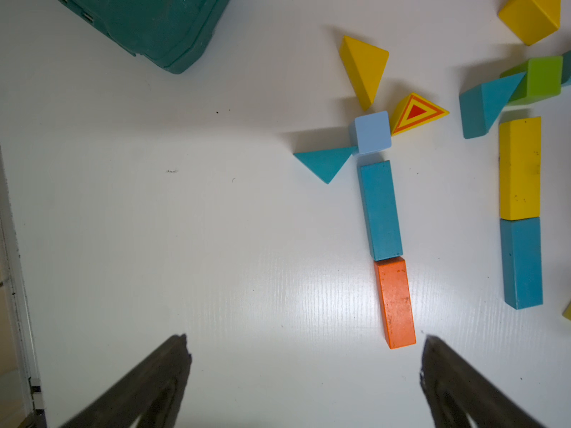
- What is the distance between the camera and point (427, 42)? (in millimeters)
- approximately 216 millimeters
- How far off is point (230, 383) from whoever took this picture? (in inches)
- approximately 11.0 inches
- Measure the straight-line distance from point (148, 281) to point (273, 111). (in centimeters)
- approximately 21.2 centimeters
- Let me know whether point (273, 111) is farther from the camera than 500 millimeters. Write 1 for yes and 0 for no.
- 0
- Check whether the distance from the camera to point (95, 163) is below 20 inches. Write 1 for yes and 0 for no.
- 1
